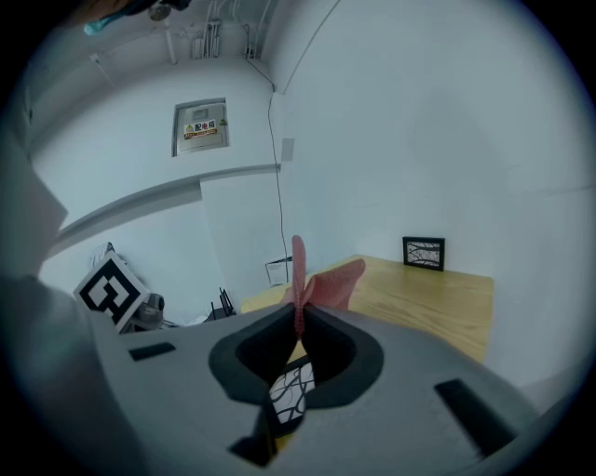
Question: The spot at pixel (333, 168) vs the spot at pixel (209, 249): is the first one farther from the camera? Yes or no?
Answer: No

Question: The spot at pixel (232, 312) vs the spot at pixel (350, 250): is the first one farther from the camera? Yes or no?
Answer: Yes

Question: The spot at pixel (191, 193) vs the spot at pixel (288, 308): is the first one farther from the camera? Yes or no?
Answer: Yes

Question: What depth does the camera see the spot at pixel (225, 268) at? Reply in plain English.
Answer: Looks like 99.9 cm.

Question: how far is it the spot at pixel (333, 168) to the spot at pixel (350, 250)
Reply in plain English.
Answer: I get 44.5 cm.

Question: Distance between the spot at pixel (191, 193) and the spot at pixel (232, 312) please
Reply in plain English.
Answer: About 98.7 cm.

